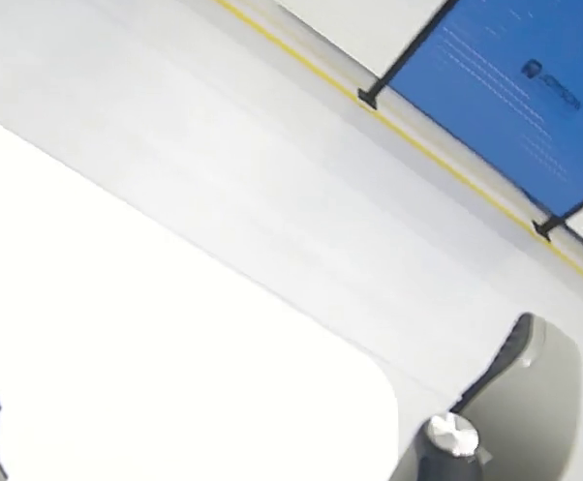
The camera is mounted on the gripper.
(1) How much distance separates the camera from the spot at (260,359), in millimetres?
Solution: 410 millimetres
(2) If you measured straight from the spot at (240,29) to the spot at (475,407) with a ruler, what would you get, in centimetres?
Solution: 270.5 centimetres
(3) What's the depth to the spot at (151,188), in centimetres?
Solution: 141.3 centimetres
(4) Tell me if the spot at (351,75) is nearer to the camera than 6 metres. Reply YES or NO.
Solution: YES
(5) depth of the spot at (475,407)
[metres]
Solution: 0.093 metres
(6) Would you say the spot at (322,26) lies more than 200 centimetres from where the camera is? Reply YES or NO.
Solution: YES
